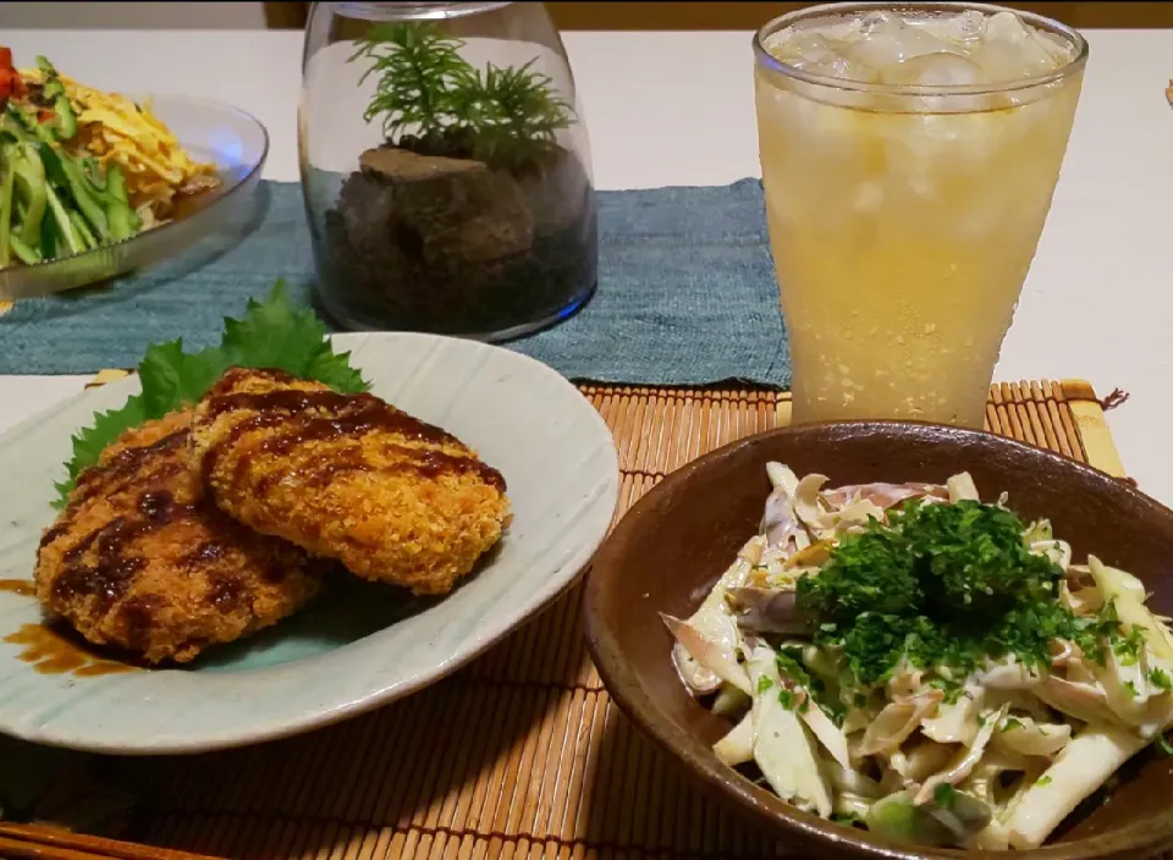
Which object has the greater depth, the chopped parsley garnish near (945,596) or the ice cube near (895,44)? ice cube
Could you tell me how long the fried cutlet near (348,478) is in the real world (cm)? 8.2
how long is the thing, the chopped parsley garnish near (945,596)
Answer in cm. 7.1
